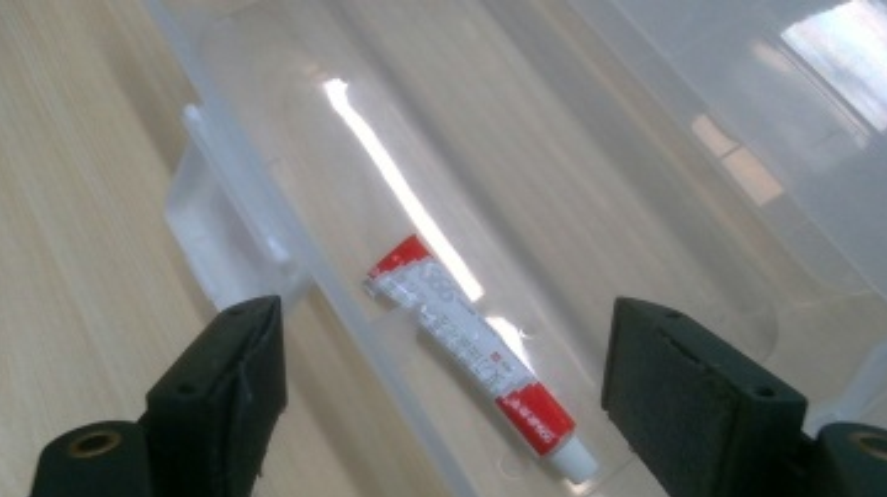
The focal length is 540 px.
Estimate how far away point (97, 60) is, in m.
0.29
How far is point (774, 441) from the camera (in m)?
0.07
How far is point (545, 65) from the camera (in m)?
0.29
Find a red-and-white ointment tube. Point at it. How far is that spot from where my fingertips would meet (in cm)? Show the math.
Where the fingertips would meet: pixel (438, 326), depth ≈ 11.2 cm
Red-and-white ointment tube: pixel (410, 276), depth ≈ 24.4 cm
Ahead = object depth - fingertip depth = 24.4 - 11.2 = 13.2 cm
Right of the fingertips ≈ -0.2 cm
Down from the fingertips ≈ -1.5 cm
Distance = √(ahead² + right² + down²) = √(13.2² + (-0.2)² + (-1.5)²) = 13.3 cm
